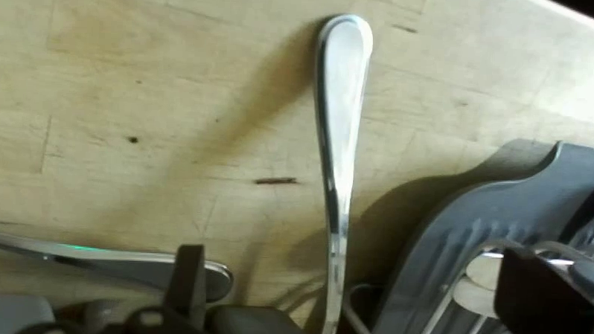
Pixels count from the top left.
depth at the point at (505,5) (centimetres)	24.4
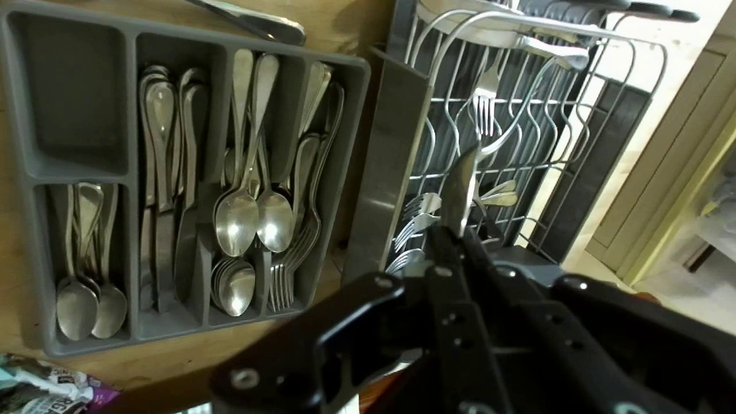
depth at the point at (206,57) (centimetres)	33.5
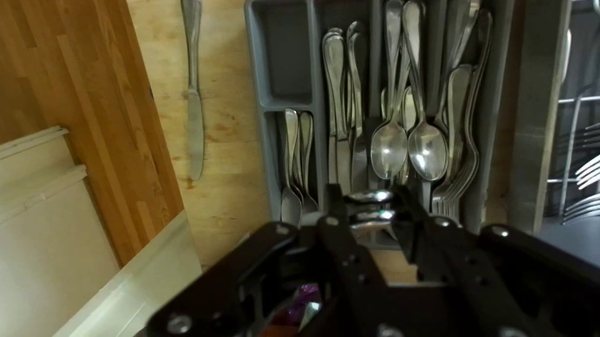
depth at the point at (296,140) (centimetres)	42.8
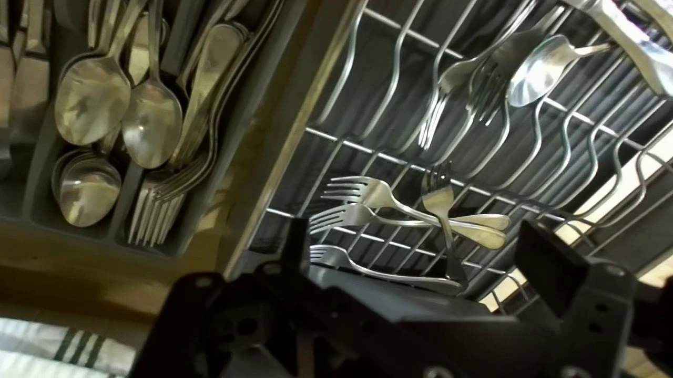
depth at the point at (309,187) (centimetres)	31.5
